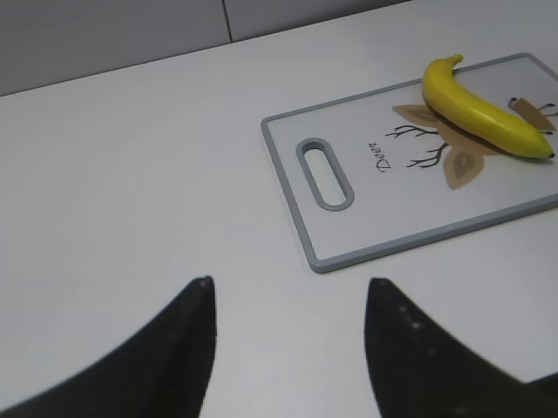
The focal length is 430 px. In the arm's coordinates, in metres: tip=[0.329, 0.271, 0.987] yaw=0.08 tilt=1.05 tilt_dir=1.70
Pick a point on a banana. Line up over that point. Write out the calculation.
Banana: pixel (479, 108)
Spot straight below the gripper: below the picture
Error right in the picture ≈ 0.188 m
Error up in the picture ≈ 0.307 m
Picture right, in the arm's axes = (cos(yaw), sin(yaw)) = (cos(0.08), sin(0.08)) = (0.997, 0.080)
Picture up, in the arm's axes = (-sin(yaw), cos(yaw)) = (-0.080, 0.997)
Move = error right · picture right + error up · picture up = 0.188 · (0.997, 0.080) + 0.307 · (-0.080, 0.997) = (0.163, 0.321) m
New position = tip + move = (0.329, 0.271) + (0.163, 0.321) = (0.492, 0.592) m
Distance to move = √(0.163² + 0.321²) = 0.360 m
Lined up before moving (within 0.02 m)? 0.360 ≥ 0.02, so no
